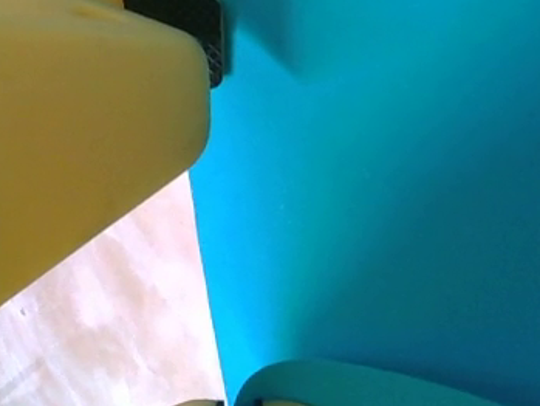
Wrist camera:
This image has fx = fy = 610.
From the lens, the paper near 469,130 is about 7 cm away.
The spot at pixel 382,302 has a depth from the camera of 8 cm.
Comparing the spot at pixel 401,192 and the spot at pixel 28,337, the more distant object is the spot at pixel 28,337.
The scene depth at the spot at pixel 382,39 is 7 cm.
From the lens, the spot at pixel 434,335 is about 8 cm away.
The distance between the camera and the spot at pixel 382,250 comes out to 8 cm.
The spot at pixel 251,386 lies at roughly 9 cm from the camera.
